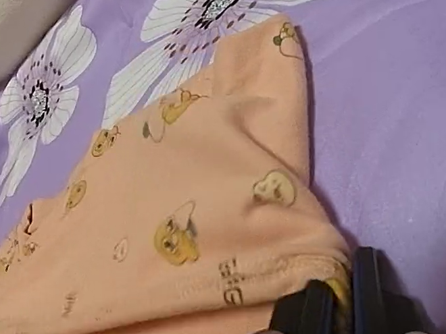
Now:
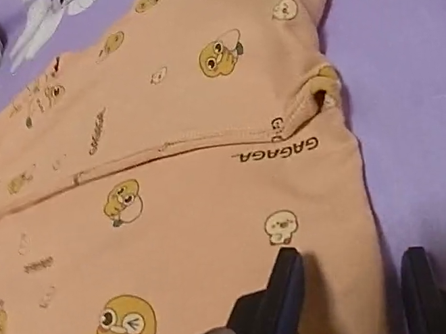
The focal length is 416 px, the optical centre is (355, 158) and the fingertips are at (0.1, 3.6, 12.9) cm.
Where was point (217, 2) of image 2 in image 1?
[170, 154]
